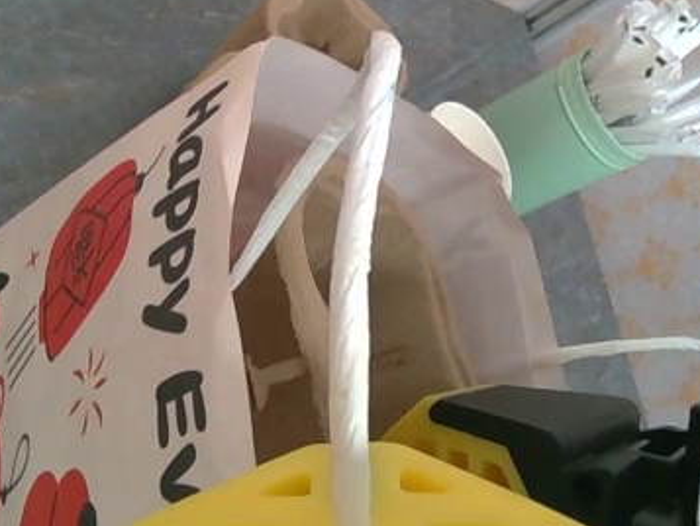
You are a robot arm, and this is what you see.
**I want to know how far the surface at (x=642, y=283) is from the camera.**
867 mm.

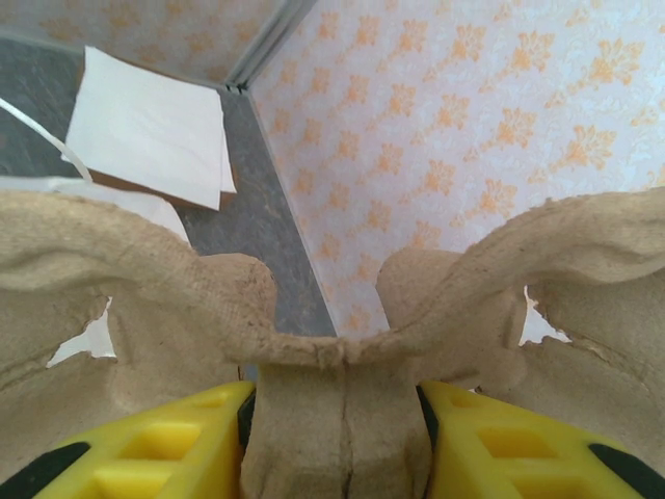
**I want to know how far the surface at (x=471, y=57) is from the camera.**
566 mm.

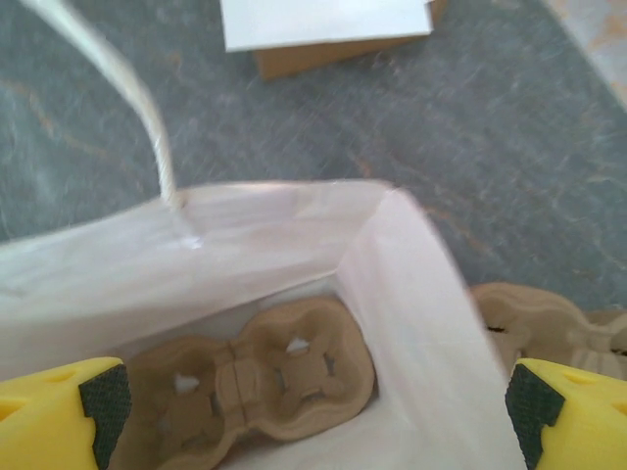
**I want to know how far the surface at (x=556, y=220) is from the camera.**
404 mm.

